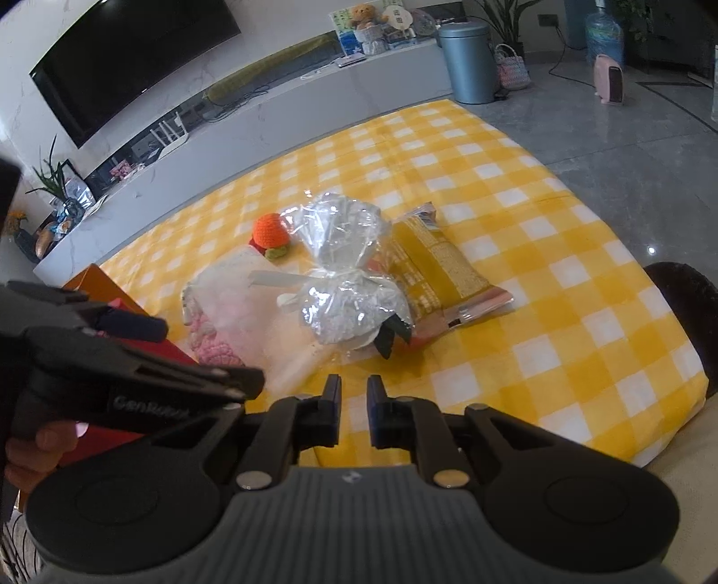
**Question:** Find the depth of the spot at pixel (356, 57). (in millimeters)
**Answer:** around 1310 mm

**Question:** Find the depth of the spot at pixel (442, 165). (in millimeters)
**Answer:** around 350 mm

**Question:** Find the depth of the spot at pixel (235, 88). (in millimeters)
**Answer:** around 1422 mm

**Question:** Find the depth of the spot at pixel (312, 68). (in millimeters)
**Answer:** around 1412 mm

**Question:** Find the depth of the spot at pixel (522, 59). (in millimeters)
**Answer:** around 1165 mm

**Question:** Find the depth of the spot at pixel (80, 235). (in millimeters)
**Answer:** around 1569 mm

